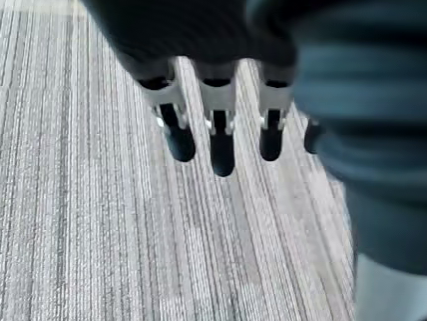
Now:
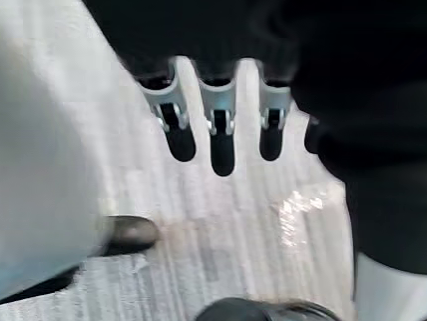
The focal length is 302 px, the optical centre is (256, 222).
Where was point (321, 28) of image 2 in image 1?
on the gripper
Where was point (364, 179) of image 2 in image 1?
on the gripper
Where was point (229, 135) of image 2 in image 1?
on the gripper
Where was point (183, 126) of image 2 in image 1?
on the gripper
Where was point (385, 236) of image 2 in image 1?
on the gripper
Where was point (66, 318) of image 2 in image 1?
out of view
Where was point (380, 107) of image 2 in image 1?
on the gripper
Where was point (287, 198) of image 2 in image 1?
out of view
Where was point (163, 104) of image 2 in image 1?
on the gripper
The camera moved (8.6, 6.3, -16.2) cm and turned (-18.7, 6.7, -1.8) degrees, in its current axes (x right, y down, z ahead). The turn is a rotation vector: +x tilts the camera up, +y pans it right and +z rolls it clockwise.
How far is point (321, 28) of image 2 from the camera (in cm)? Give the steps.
Match in image 1: it moves with the camera, so can't triangulate
Estimated depth: about 4.8 cm
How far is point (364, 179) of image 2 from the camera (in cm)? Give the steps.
Match in image 1: it moves with the camera, so can't triangulate
Estimated depth: about 5.4 cm
